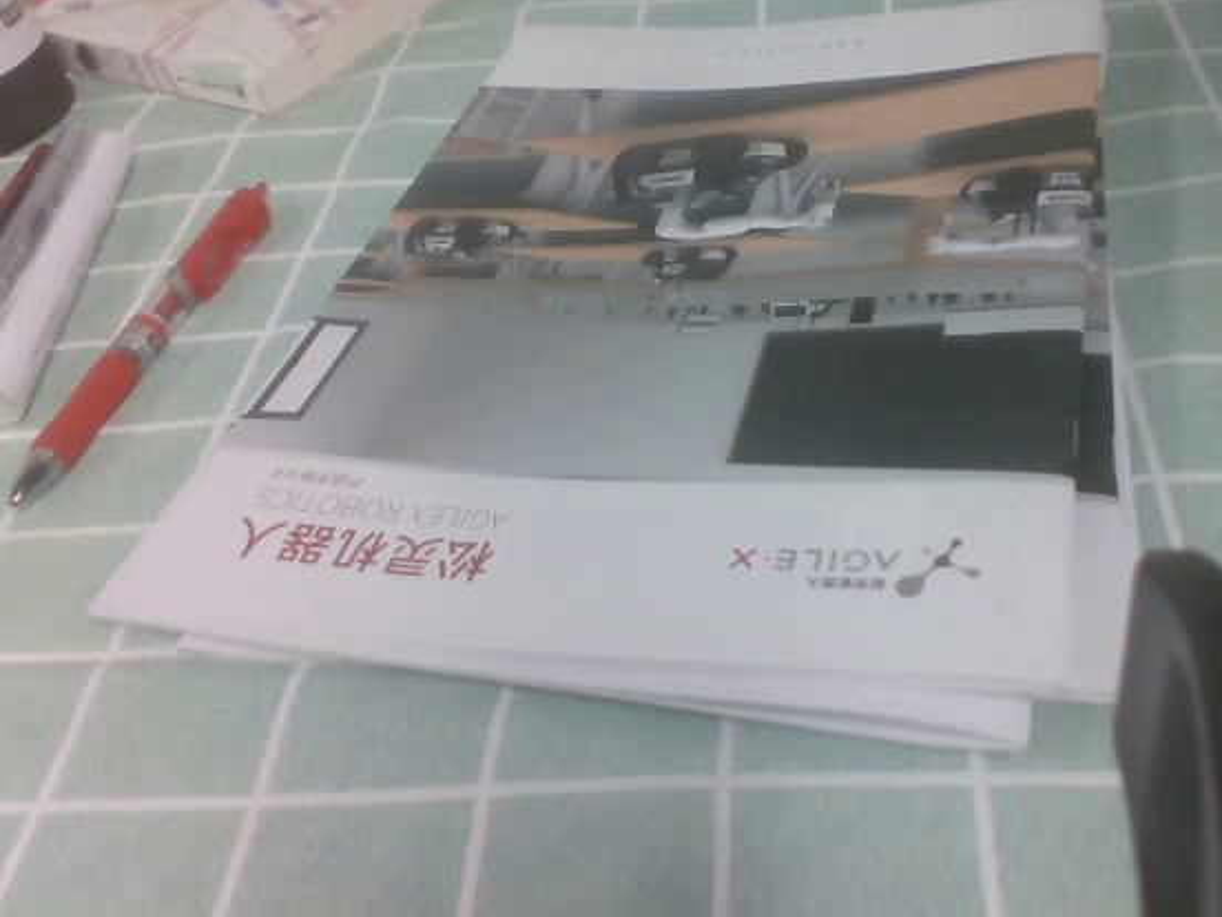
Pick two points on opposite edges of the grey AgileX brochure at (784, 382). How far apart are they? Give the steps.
Physical span: about 21.9 cm
Opposite edges: (241, 416), (1112, 363)
Span in pixels = sqrt((1112 - 241)^2 + (416 - 363)^2) = 873 px
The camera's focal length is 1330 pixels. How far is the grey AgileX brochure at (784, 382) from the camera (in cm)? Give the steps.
Depth = focal length * physical span / span in pixels = 1330 * 21.9 / 873 = 33.4 cm
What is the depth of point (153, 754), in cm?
28.3
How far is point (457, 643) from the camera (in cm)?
28.4
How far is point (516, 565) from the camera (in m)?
0.298
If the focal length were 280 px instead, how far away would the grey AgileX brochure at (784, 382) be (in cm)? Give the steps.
Depth = focal length * physical span / span in pixels = 280 * 21.9 / 873 = 7.0 cm
